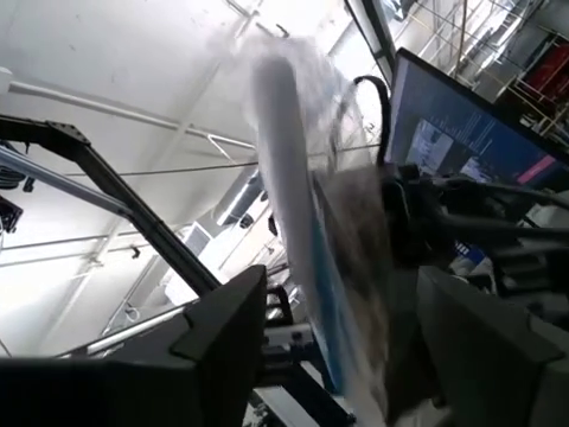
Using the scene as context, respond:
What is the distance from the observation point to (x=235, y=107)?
3.40m

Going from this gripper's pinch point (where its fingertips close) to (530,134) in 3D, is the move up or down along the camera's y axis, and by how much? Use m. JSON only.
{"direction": "up", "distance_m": 0.173}

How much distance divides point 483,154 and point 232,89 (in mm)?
2653

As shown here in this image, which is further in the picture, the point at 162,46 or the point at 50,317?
the point at 50,317

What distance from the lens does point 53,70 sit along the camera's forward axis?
208.4 cm

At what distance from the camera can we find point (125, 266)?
12.781 ft

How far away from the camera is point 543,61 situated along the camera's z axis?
15.290 feet

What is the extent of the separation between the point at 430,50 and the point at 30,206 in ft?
14.71

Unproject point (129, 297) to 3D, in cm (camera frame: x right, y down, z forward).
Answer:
(-172.8, 93.7, 440.1)

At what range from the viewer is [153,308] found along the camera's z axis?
452.9cm

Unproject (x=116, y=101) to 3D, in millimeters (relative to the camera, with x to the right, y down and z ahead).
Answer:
(-1065, -714, 2507)

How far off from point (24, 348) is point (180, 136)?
233.8 cm

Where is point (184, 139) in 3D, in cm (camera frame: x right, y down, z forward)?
(-82.7, -61.6, 324.8)

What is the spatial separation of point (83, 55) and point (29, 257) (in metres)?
1.57

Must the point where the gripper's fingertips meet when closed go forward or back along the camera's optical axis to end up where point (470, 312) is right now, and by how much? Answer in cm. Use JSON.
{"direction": "back", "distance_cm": 3.4}

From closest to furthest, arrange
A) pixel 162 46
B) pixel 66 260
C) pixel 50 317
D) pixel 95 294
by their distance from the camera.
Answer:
1. pixel 162 46
2. pixel 66 260
3. pixel 50 317
4. pixel 95 294

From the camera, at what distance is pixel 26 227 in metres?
2.63

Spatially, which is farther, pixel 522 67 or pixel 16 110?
pixel 522 67

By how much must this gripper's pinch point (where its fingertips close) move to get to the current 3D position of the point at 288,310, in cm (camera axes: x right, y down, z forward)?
(-1.4, 3.8, 12.0)

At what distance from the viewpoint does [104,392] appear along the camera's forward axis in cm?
3.7

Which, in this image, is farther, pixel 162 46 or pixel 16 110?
pixel 162 46

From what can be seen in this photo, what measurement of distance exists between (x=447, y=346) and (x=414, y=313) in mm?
82

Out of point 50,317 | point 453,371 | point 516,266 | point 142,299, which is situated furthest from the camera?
point 142,299

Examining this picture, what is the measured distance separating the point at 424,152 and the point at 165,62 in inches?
80.23

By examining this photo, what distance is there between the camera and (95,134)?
257.7cm

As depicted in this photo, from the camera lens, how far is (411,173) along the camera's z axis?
0.712ft

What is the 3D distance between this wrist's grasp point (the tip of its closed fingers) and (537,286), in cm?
13.6
